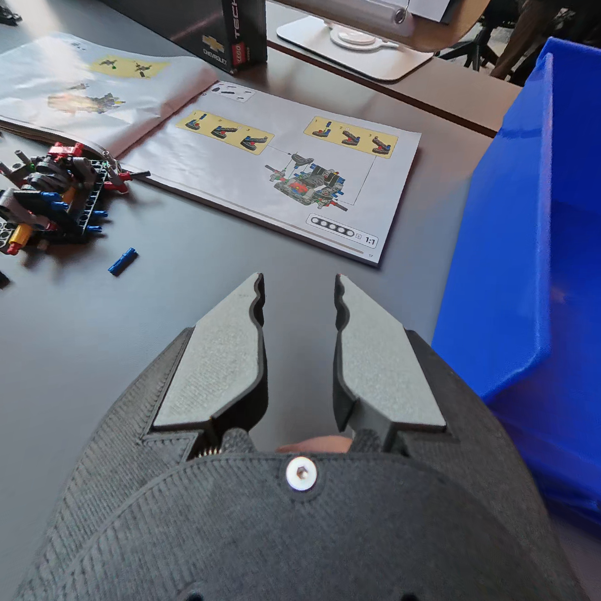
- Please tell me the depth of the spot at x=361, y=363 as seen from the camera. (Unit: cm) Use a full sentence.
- The spot at x=361, y=363 sits 7.9 cm from the camera.
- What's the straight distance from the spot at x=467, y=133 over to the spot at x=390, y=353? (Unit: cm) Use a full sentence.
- The straight-line distance between the spot at x=467, y=133 and the spot at x=390, y=353 is 36.4 cm.
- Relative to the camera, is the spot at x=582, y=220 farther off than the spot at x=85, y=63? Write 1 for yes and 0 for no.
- 0
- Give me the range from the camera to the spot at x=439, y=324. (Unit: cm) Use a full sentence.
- As far as I can tell, the spot at x=439, y=324 is 17.8 cm from the camera.
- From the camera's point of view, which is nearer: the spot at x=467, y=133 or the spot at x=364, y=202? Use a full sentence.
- Out of the spot at x=467, y=133 and the spot at x=364, y=202, closest to the camera is the spot at x=364, y=202.
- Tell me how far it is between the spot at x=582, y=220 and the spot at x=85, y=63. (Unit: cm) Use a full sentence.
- The straight-line distance between the spot at x=582, y=220 and the spot at x=85, y=63 is 59.9 cm.
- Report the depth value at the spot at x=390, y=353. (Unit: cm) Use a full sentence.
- From the viewpoint of this photo, the spot at x=390, y=353 is 8.3 cm away.
